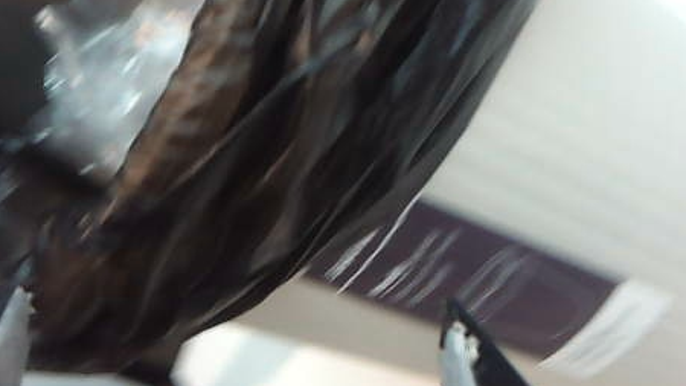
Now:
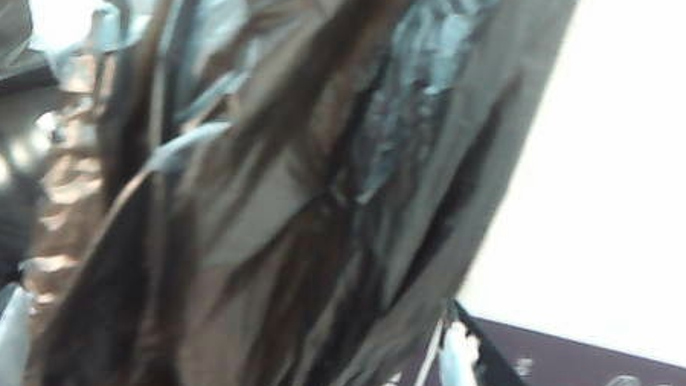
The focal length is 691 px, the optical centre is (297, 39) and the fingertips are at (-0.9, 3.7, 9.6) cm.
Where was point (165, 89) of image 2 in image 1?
[312, 18]
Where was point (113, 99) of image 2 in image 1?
[268, 20]
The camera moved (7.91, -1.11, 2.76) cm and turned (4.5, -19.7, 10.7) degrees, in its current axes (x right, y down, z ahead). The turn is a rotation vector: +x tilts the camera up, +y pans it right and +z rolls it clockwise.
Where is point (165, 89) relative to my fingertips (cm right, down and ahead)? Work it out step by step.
Match in image 1: (312, 18)
Lens distortion: small
Corrected for the turn = (312, 18) rotated by (-4.5, 19.7, -10.7) degrees = (561, 47)
Parallax in x = 561 − 165 = 396 px
Pixels from centre = 561 − 297 = 264 px
Depth = (focal length × move right − pixels from centre × move ahead) / parallax = (691 × 7.91 − 264 × 2.76) / 396 = (5465.81 − 728.64) / 396 = 4737.17 / 396 = 12.0 cm
Right of the camera = (x − centre x) × depth / focal length = (165 − 297) × 12.0 / 691 = -2.3 cm
Down from the camera = (y − centre y) × depth / focal length = (89 − 39) × 12.0 / 691 = 0.9 cm
From the fingertips = (right, down, depth) − fingertips = (-2.3, 0.9, 12.0) − (-0.9, 3.7, 9.6) = (-1.4, -2.8, 2.4) cm
Would closing now pinch that exact spot? no
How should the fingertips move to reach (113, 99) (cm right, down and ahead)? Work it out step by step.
Match in image 1: (268, 20)
Lens distortion: small
Corrected for the turn = (268, 20) rotated by (-4.5, 19.7, -10.7) degrees = (513, 58)
Parallax in x = 513 − 113 = 400 px
Pixels from centre = 513 − 297 = 216 px
Depth = (focal length × move right − pixels from centre × move ahead) / parallax = (691 × 7.91 − 216 × 2.76) / 400 = (5465.81 − 596.16) / 400 = 4869.65 / 400 = 12.2 cm
Right of the camera = (x − centre x) × depth / focal length = (113 − 297) × 12.2 / 691 = -3.2 cm
Down from the camera = (y − centre y) × depth / focal length = (99 − 39) × 12.2 / 691 = 1.1 cm
From the fingertips = (right, down, depth) − fingertips = (-3.2, 1.1, 12.2) − (-0.9, 3.7, 9.6) = (-2.3, -2.6, 2.6) cm
Would closing now pinch that exact spot? no
